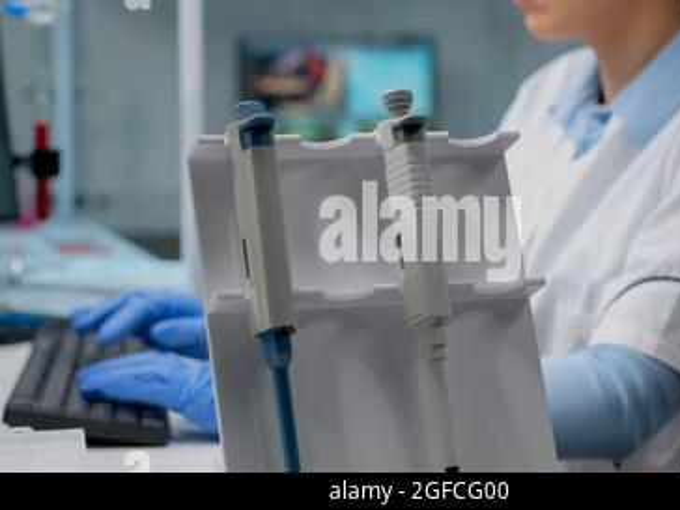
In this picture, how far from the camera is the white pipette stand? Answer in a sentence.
The white pipette stand lies at roughly 4.2 feet from the camera.
